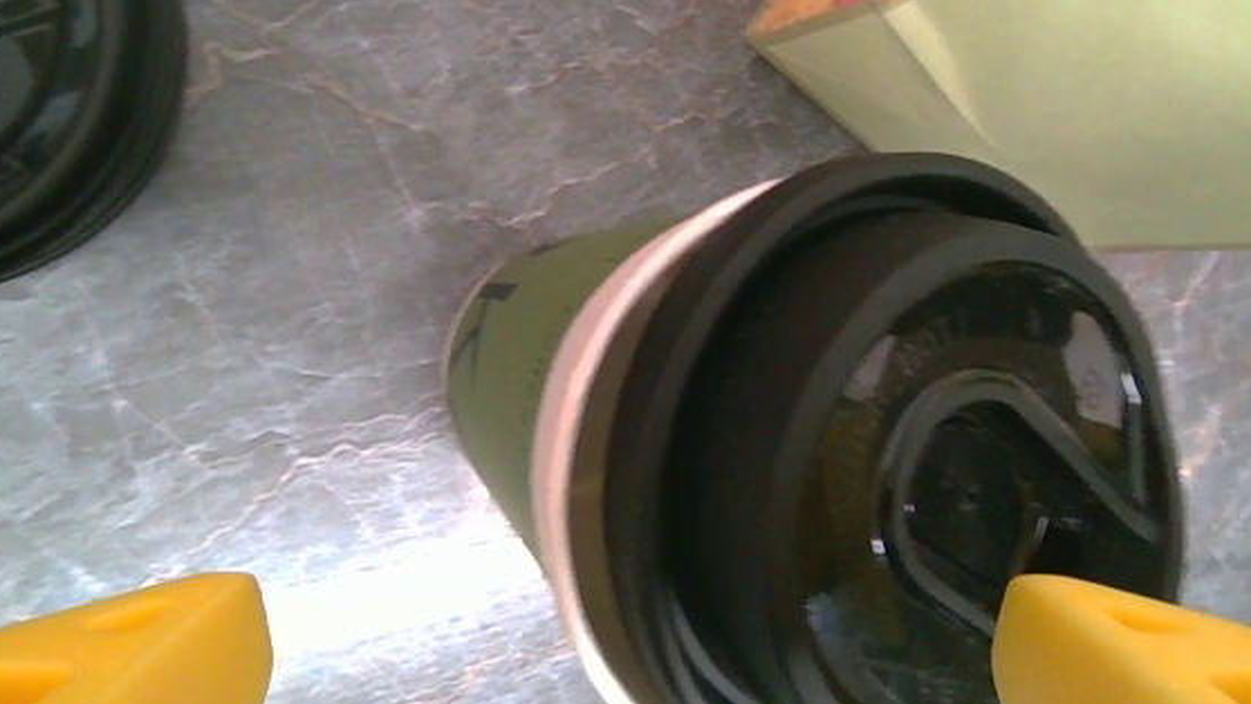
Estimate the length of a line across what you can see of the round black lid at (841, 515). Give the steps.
Actual span ≈ 7.7 cm
Opposite edges: (669, 688), (1094, 263)
Apparent span = √((1094 − 669)² + (688 − 263)²) = 601 px
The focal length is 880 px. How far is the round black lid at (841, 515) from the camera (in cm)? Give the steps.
Distance from the camera = focal length × actual span / apparent span = 880 × 7.7 / 601 = 11.3 cm
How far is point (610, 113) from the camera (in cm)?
22.5
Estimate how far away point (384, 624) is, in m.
0.21
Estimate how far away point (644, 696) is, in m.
0.11
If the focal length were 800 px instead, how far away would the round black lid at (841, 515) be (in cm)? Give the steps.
Distance from the camera = focal length × actual span / apparent span = 800 × 7.7 / 601 = 10.2 cm
